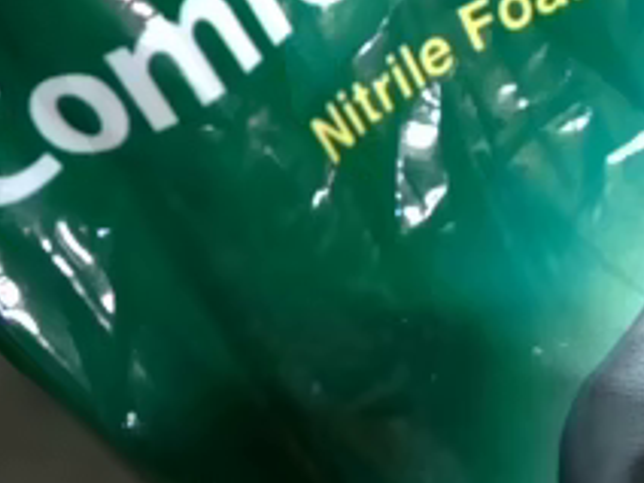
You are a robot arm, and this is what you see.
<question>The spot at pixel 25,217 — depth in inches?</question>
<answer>2.9 inches.</answer>
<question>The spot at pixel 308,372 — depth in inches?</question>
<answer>3.4 inches.</answer>
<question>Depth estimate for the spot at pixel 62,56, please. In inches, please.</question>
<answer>2.7 inches.</answer>
